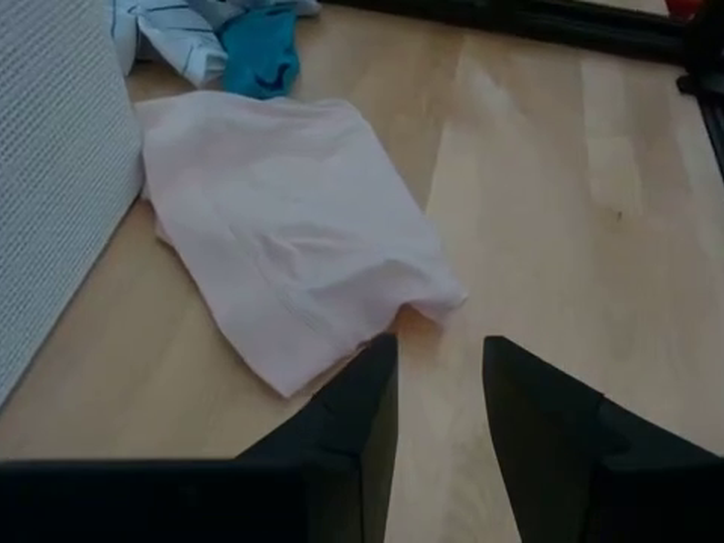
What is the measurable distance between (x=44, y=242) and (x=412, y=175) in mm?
248

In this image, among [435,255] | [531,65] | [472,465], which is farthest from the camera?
[531,65]

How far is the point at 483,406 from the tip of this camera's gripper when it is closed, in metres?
0.181

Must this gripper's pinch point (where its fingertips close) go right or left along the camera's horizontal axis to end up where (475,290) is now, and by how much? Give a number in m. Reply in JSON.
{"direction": "right", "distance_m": 0.058}

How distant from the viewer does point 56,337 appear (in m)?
0.295

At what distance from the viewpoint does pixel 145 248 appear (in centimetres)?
33.8

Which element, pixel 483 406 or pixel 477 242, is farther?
pixel 477 242

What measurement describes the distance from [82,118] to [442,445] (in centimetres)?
27.0

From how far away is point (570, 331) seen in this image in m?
0.304

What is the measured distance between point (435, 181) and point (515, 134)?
10.0cm

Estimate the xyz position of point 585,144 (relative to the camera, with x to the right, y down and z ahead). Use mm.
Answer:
(200, -114, 421)

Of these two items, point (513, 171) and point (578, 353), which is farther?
point (513, 171)

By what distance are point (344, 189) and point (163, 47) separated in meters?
0.207

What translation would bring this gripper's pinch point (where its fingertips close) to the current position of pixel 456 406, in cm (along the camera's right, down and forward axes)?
(3.5, 5.6, 16.4)

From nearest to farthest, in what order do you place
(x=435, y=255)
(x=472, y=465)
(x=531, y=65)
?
(x=472, y=465), (x=435, y=255), (x=531, y=65)

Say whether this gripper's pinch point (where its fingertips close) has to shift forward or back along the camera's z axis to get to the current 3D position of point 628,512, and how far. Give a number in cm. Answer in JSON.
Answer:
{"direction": "back", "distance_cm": 5.8}

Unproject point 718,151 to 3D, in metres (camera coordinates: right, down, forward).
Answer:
(0.329, -0.111, 0.424)

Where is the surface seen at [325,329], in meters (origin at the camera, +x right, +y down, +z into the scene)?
(-0.021, 0.034, 0.292)

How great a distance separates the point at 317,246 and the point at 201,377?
4.04 inches

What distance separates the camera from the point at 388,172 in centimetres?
38.6

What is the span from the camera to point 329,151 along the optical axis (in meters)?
0.397

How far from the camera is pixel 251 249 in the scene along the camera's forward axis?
0.319 meters

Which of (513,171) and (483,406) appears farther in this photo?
(513,171)

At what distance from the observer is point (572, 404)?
7.0cm

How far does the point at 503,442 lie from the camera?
8.9 cm

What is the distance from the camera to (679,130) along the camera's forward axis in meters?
0.441

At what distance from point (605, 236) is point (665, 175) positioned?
10.4 centimetres
